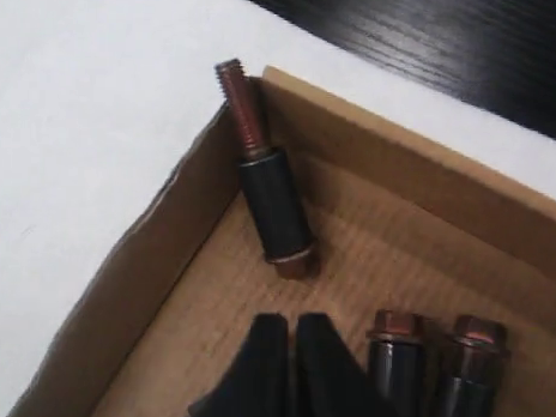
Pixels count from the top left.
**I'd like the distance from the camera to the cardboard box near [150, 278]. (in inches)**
Close to 8.2 in.

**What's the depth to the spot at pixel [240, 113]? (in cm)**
The depth is 20.3 cm.

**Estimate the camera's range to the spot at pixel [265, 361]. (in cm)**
Looks like 9.6 cm.

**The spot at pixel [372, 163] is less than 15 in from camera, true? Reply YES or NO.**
YES

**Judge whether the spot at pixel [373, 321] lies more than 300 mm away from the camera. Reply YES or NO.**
NO

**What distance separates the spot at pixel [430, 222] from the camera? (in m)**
Around 0.218 m.

